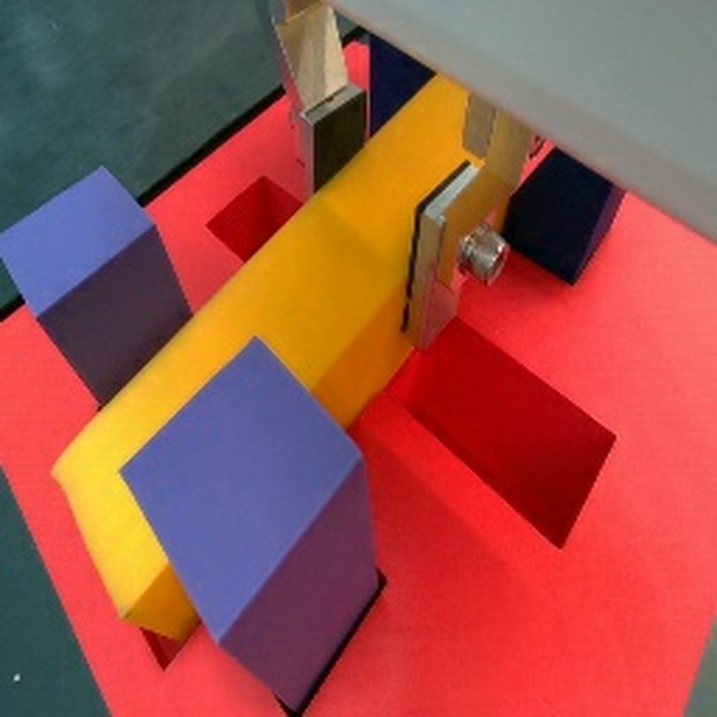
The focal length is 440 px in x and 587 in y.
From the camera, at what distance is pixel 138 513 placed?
9.5cm

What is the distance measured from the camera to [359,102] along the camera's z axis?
13.2 centimetres

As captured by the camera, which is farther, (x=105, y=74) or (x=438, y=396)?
(x=105, y=74)

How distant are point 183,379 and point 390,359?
0.060 meters

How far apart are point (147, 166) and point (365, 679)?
282 mm

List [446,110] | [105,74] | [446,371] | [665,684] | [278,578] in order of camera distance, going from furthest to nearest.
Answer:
[105,74] → [446,371] → [446,110] → [665,684] → [278,578]

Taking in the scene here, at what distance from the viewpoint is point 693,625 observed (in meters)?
0.104

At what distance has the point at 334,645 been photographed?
0.105 m

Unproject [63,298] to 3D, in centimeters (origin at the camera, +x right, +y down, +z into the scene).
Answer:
(-6.6, -1.1, 9.9)

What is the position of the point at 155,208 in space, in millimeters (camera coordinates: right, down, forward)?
(-90, -53, 201)

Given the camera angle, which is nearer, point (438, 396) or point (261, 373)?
point (261, 373)

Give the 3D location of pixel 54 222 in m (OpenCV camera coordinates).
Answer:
(-0.075, -0.027, 0.110)

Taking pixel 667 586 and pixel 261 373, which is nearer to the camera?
pixel 261 373

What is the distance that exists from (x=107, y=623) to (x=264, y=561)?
0.077m

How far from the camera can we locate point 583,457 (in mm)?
141

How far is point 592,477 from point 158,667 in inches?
5.12

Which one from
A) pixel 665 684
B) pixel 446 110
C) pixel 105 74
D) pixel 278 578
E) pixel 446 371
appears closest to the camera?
pixel 278 578

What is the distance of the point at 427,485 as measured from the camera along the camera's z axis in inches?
4.99

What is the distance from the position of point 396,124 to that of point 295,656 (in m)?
0.119

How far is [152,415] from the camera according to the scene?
105 millimetres

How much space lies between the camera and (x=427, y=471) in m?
0.129

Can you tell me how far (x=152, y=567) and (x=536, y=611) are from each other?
0.091m

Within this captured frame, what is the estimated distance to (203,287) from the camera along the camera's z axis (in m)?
0.174
